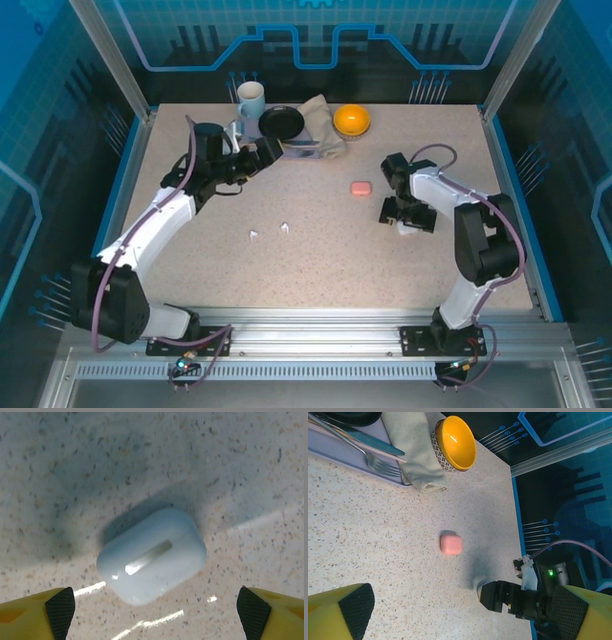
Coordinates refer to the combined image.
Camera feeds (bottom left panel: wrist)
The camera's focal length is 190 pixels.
Prompt: To have my jaws aim straight at the white charging case @ x=152, y=562, which way in my camera view: up or down?
Options: down | up
Response: up

Prompt: How far must the end effector move forward until its tips are level with the white charging case @ x=152, y=562?
Options: 1.1in | 4.9in | 0.5in | 2.3in
Response: 0.5in

